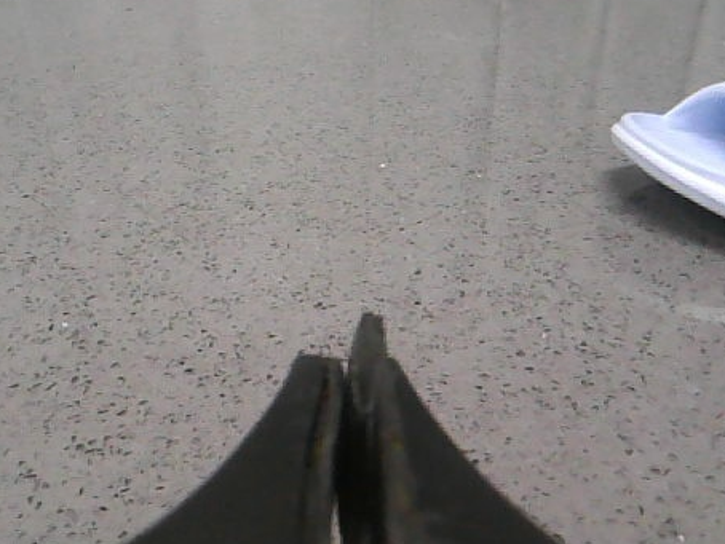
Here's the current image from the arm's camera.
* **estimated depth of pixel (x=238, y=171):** 14.1 inches
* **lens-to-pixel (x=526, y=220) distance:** 12.5 inches
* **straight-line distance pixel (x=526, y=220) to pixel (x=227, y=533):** 10.4 inches
